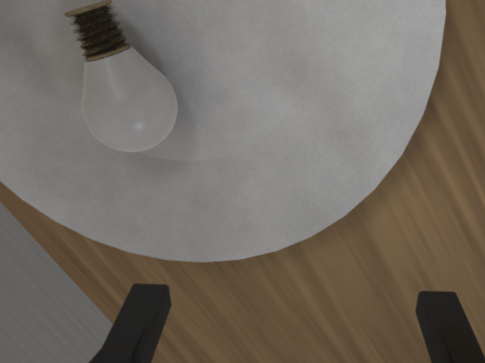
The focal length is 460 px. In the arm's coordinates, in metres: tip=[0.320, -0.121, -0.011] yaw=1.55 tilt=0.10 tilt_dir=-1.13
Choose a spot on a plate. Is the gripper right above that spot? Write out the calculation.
Plate: at (245, 71)
Spot straight below the gripper: (305, 214)
Offset right in the image ≈ -0.021 m
Offset up in the image ≈ 0.046 m
Image right, in the arm's axes = (cos(yaw), sin(yaw)) = (cos(1.55), sin(1.55)) = (0.021, 1.000)
Image up, in the arm's axes = (-sin(yaw), cos(yaw)) = (-1.000, 0.021)
Move = offset right × image right + offset up × image up = -0.021 × (0.021, 1.000) + 0.046 × (-1.000, 0.021) = (-0.046, -0.020) m
Goal = tip + move = (0.320, -0.121) + (-0.046, -0.020) = (0.274, -0.141) m
Length of the move = √((-0.046)² + (-0.020)²) = 0.050 m
Lined up (within 0.02 m)? 0.050 ≥ 0.02, so no
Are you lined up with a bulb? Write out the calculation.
Bulb: at (120, 85)
Spot straight below the gripper: (305, 214)
Offset right in the image ≈ -0.052 m
Offset up in the image ≈ 0.047 m
Image right, in the arm's axes = (cos(yaw), sin(yaw)) = (cos(1.55), sin(1.55)) = (0.021, 1.000)
Image up, in the arm's axes = (-sin(yaw), cos(yaw)) = (-1.000, 0.021)
Move = offset right × image right + offset up × image up = -0.052 × (0.021, 1.000) + 0.047 × (-1.000, 0.021) = (-0.048, -0.051) m
Goal = tip + move = (0.320, -0.121) + (-0.048, -0.051) = (0.272, -0.172) m
Length of the move = √((-0.048)² + (-0.051)²) = 0.070 m
Lined up (within 0.02 m)? 0.070 ≥ 0.02, so no
